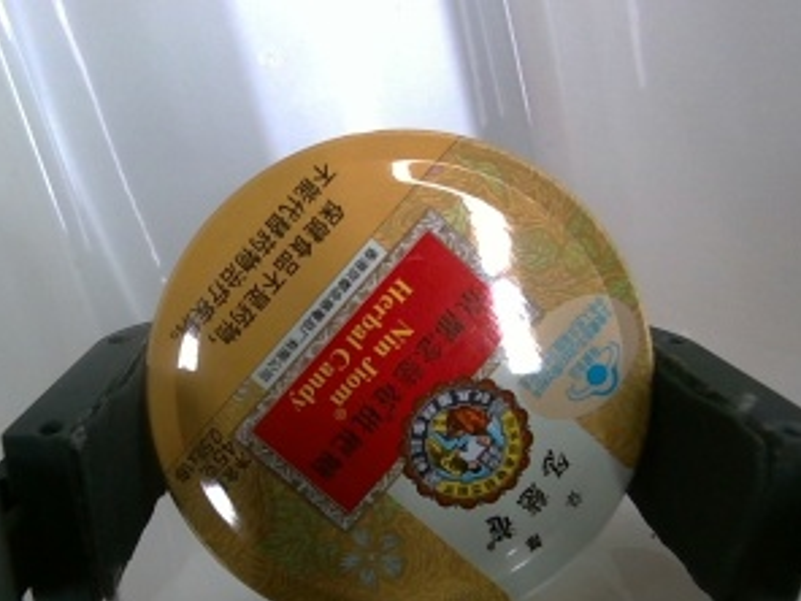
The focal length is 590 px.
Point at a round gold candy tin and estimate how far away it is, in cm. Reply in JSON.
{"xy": [399, 358], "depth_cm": 7.7}
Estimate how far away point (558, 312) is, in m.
0.078
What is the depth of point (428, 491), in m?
0.080
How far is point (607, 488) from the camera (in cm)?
8.2
